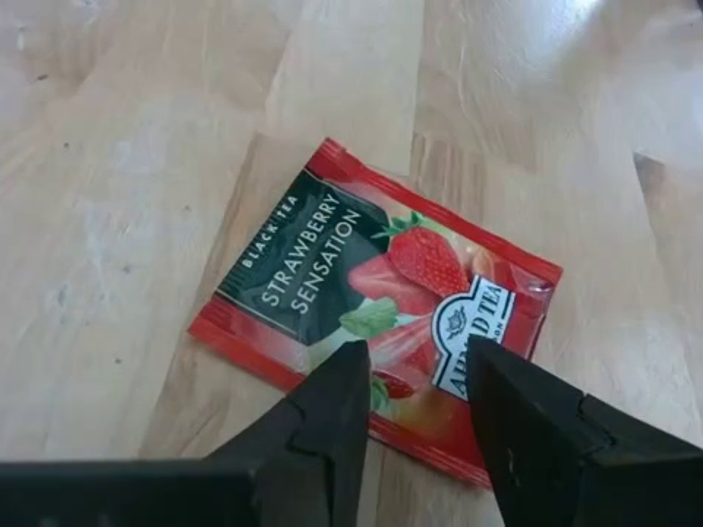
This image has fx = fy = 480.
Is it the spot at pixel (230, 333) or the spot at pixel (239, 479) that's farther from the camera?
The spot at pixel (230, 333), I'd say.
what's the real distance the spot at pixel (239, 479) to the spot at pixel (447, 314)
Somewhere around 8.9 centimetres.
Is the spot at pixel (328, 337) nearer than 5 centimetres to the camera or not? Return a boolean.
false
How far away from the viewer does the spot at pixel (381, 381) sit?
10.8 centimetres, roughly.
